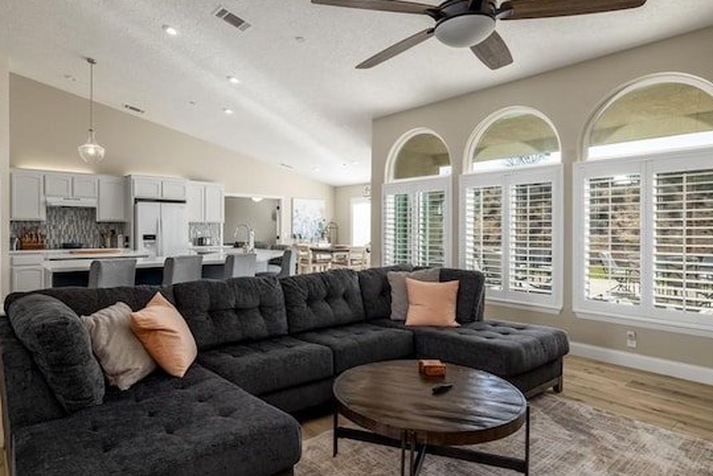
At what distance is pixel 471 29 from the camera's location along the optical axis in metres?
2.36

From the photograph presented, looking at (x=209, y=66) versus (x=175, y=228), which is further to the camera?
(x=175, y=228)

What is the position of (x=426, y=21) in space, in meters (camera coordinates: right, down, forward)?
(0.60, -1.87, 3.90)

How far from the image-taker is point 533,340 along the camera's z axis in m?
3.25

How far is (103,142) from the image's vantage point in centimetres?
796

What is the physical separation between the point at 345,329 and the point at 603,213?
267 cm

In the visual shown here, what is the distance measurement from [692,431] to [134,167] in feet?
28.6

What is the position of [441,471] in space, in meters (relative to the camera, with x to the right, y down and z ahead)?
(0.43, 1.19, 2.32)

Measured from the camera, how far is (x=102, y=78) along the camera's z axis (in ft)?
21.7

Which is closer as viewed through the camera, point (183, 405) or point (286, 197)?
point (183, 405)

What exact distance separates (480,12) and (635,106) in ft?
8.91

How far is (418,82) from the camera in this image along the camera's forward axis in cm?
513

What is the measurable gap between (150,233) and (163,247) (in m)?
0.35

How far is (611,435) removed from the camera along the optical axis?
279cm

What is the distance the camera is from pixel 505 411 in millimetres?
2021

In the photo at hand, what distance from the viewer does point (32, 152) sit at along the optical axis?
23.5ft

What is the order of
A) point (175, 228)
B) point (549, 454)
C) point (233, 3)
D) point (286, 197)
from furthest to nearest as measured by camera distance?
point (286, 197), point (175, 228), point (233, 3), point (549, 454)

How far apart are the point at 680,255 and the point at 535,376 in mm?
1708

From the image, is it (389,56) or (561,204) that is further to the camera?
(561,204)

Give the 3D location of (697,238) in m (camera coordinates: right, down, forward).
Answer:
(2.71, 0.00, 3.74)

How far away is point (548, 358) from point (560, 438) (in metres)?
0.69

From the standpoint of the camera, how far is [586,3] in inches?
93.0

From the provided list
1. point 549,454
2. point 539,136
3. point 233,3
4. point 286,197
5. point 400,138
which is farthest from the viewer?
point 286,197
